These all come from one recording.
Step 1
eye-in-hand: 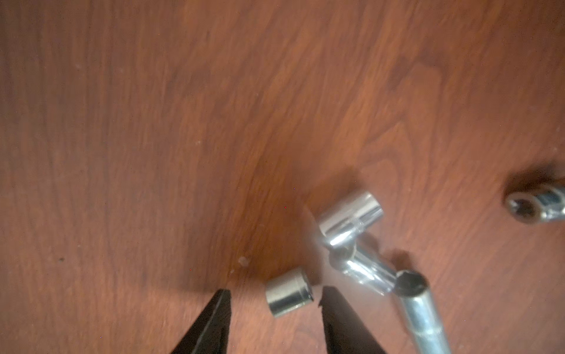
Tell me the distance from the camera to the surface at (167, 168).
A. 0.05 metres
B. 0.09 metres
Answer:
B. 0.09 metres
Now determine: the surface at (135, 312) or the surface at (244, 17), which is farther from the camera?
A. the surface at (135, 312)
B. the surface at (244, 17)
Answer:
A. the surface at (135, 312)
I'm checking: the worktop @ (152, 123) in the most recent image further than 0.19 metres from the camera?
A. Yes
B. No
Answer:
B. No
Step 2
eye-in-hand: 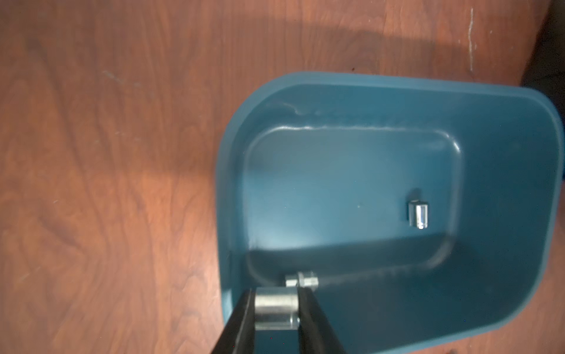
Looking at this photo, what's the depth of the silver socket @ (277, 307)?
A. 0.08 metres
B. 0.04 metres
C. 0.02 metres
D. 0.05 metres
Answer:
A. 0.08 metres
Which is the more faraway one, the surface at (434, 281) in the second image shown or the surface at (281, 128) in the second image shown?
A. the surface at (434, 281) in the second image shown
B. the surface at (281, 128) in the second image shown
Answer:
A. the surface at (434, 281) in the second image shown
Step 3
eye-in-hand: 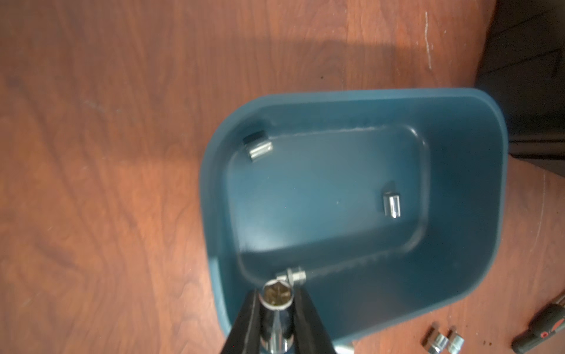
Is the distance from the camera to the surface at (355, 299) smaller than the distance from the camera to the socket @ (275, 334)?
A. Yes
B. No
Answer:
B. No
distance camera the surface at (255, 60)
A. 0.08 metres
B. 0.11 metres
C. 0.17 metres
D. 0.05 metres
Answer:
C. 0.17 metres
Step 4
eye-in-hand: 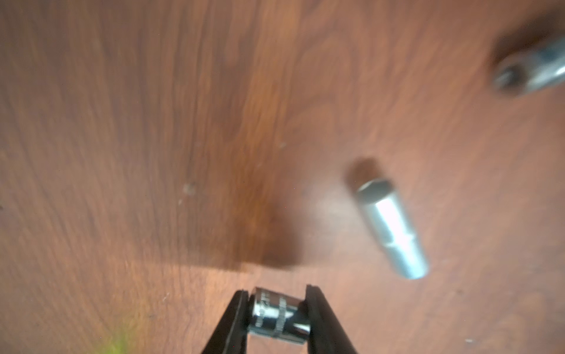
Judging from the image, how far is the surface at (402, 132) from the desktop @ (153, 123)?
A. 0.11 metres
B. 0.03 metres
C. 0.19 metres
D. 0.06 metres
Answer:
A. 0.11 metres
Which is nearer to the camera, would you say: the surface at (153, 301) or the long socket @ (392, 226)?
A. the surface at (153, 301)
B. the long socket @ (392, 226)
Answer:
B. the long socket @ (392, 226)
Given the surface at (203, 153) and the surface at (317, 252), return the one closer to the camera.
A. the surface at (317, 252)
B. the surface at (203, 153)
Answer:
B. the surface at (203, 153)
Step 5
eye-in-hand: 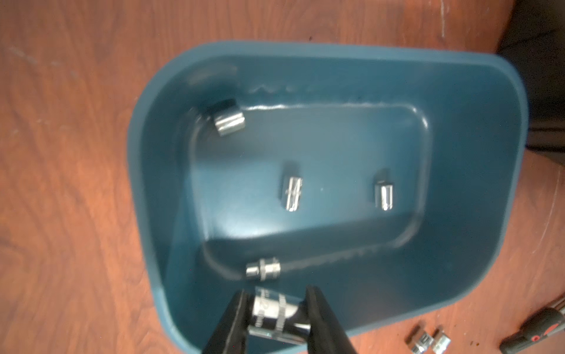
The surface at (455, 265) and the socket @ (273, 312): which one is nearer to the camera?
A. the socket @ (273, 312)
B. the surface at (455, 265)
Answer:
A. the socket @ (273, 312)
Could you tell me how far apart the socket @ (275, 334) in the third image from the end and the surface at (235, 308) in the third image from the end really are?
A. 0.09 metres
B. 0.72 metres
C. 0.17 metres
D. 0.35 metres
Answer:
A. 0.09 metres
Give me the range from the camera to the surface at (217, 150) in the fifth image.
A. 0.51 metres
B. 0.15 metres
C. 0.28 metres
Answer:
B. 0.15 metres
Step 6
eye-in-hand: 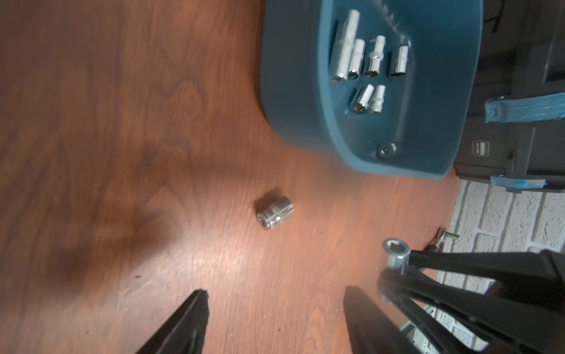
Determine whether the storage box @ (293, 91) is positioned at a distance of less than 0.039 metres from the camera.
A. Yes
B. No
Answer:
B. No
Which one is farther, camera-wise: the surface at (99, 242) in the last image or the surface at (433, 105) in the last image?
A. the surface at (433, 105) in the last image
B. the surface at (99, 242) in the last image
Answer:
A. the surface at (433, 105) in the last image
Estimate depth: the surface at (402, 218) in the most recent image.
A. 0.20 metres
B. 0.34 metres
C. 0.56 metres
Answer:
B. 0.34 metres
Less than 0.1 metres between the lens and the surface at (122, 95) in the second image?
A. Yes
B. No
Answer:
B. No
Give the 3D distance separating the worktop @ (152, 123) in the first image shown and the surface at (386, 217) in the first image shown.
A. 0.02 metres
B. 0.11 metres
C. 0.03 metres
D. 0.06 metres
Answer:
B. 0.11 metres
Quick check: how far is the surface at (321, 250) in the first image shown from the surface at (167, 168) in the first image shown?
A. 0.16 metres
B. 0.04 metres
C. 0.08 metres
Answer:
C. 0.08 metres
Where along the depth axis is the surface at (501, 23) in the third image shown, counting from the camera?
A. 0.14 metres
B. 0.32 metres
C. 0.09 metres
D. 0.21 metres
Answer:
D. 0.21 metres
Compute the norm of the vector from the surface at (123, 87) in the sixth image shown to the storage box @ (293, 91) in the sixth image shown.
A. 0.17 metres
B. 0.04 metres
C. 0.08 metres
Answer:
C. 0.08 metres
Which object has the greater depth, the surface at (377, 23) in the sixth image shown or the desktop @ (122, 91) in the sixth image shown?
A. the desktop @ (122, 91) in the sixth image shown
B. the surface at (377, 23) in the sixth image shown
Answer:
B. the surface at (377, 23) in the sixth image shown
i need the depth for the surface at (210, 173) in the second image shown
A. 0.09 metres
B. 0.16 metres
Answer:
B. 0.16 metres
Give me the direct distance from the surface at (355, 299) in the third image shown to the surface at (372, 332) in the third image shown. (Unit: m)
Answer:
0.03 metres.
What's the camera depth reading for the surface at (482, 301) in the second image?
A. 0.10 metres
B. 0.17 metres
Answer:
B. 0.17 metres
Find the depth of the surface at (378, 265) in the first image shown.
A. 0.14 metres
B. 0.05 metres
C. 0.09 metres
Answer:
C. 0.09 metres
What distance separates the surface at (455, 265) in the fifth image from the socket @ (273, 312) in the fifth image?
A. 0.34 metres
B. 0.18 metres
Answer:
B. 0.18 metres
